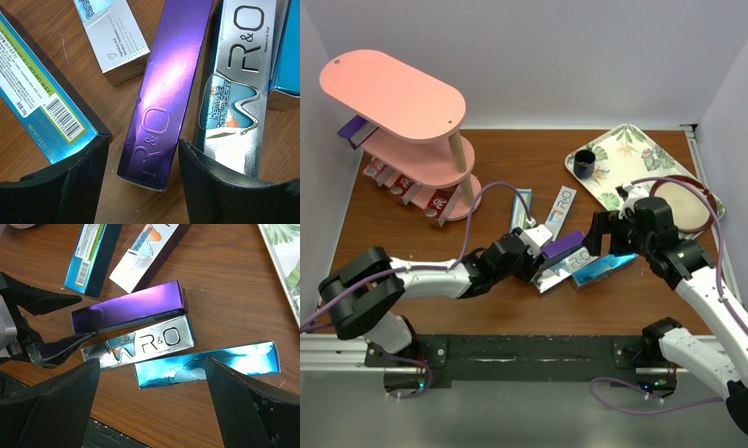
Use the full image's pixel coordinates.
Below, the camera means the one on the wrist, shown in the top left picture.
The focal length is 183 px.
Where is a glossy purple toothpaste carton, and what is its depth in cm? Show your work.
Position in the image: (168, 83)
Edges: (141, 83), (188, 96)
Size in the image = sqrt((188 - 141)^2 + (96 - 83)^2) = 49 px
Physical size: about 3.8 cm
Distance = focal length * physical size / size in the image = 183 * 3.8 / 49 = 14.2 cm
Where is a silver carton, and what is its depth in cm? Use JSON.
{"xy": [239, 70], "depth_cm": 15.4}
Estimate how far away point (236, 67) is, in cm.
15.5
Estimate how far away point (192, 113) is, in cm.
19.0
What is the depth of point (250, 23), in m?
0.159
